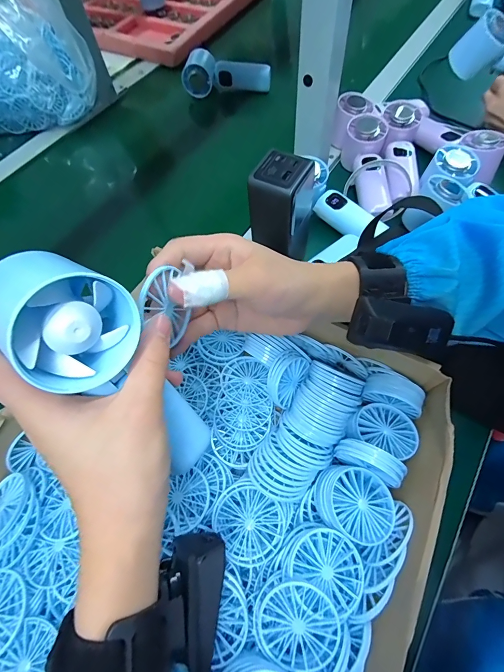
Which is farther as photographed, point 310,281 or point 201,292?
point 310,281

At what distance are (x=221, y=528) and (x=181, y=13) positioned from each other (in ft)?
3.206

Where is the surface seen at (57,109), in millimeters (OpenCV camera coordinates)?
(-329, -384, 571)

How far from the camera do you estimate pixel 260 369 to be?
331 mm

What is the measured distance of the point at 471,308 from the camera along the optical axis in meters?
0.247

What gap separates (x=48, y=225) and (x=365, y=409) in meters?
0.747

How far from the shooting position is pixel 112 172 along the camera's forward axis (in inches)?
27.90

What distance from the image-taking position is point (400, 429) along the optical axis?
0.948 ft

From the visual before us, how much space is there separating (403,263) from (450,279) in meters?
0.035

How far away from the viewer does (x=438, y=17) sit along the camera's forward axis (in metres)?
0.806

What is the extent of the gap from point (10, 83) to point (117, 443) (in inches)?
27.19

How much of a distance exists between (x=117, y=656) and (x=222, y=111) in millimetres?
755

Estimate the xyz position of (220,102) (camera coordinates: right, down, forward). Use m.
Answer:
(-0.059, -0.435, 0.627)

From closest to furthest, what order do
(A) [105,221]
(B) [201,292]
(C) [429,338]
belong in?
(B) [201,292]
(C) [429,338]
(A) [105,221]

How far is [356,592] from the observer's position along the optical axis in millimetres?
225

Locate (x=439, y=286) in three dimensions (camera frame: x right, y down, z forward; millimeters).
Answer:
(133, -35, 239)

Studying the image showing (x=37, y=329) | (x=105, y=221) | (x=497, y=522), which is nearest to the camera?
(x=37, y=329)

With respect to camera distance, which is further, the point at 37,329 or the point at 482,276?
the point at 482,276

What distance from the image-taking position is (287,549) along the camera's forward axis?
0.792 ft

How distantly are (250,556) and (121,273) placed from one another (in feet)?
2.448

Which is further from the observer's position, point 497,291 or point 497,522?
point 497,522

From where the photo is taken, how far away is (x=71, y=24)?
503 millimetres

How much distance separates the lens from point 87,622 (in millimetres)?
151
